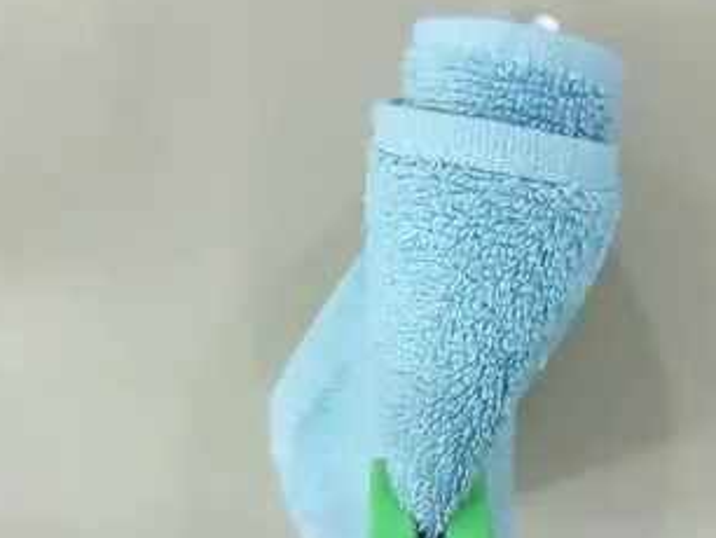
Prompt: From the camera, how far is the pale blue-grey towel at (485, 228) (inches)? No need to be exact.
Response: 5 inches

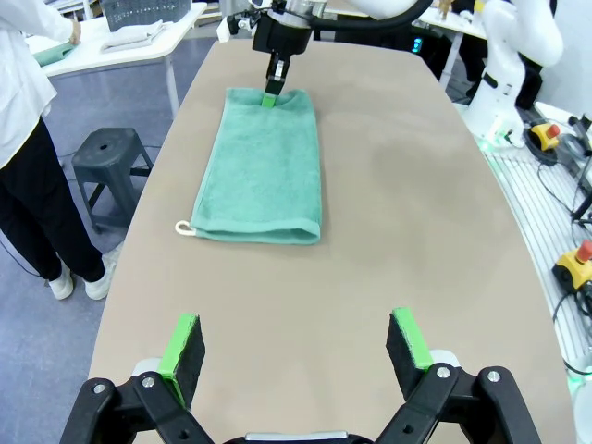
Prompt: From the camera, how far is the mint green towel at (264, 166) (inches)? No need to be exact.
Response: 20 inches

